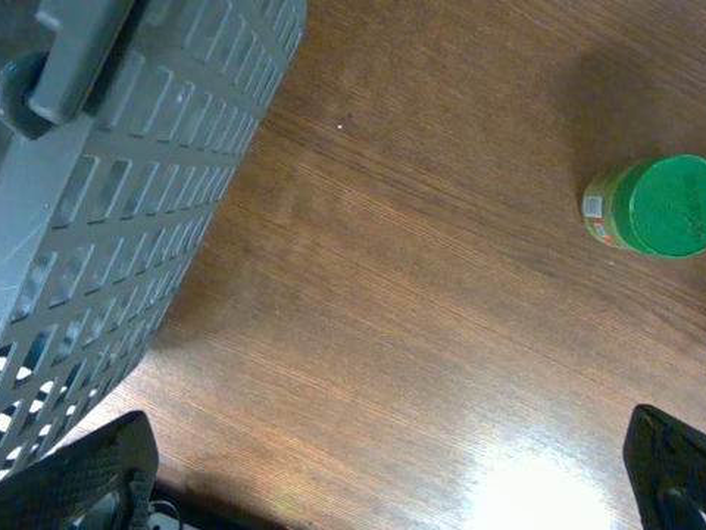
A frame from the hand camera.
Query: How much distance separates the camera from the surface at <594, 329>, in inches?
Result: 15.0 inches
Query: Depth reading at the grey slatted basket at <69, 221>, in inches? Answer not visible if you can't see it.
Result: 7.0 inches
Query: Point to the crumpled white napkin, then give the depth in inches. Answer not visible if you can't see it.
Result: not visible
